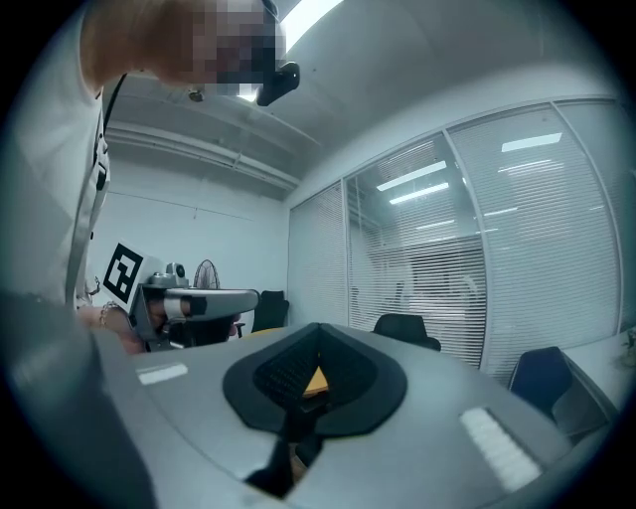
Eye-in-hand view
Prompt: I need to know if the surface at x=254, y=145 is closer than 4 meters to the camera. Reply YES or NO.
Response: YES

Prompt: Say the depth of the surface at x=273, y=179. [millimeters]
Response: about 1956 millimeters

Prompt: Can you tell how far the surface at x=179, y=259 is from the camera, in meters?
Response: about 1.439 meters

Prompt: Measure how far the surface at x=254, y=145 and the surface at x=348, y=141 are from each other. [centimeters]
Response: about 159.3 centimeters

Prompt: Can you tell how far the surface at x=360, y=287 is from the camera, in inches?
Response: about 48.7 inches

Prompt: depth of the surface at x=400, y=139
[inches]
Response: about 40.1 inches

